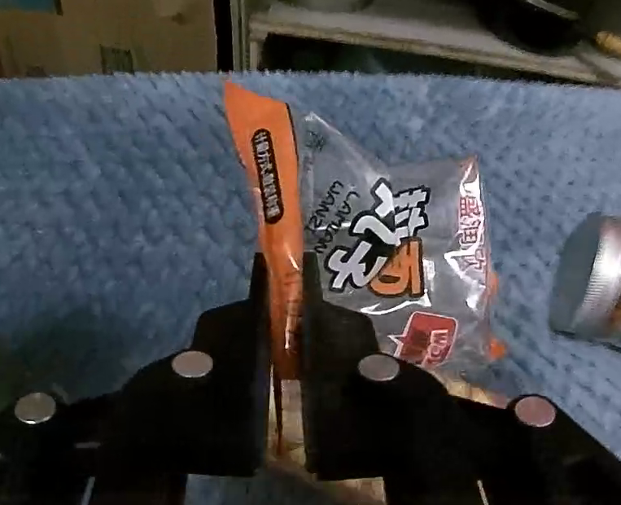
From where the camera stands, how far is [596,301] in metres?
0.18

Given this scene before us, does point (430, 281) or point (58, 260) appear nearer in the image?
point (430, 281)

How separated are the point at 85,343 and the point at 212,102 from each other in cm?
15.3

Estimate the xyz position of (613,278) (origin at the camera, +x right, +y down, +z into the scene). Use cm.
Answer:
(12.4, 1.7, 18.2)

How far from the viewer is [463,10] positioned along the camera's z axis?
0.74 m

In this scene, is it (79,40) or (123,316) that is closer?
(123,316)

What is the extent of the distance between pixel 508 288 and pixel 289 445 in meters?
0.13

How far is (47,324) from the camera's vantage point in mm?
198

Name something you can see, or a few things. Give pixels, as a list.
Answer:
- clear snack wrapper [391, 263]

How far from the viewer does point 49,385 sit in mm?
183

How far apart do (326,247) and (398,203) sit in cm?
2.5

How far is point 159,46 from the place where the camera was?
51.2 centimetres

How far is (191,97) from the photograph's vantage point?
27.7cm

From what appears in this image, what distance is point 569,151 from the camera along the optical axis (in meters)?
0.29

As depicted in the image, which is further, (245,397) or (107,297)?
(107,297)

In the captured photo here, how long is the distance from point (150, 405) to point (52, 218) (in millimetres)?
192

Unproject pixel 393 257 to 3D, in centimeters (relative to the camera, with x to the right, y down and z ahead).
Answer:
(2.3, 0.2, 13.8)

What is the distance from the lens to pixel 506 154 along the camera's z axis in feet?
0.92
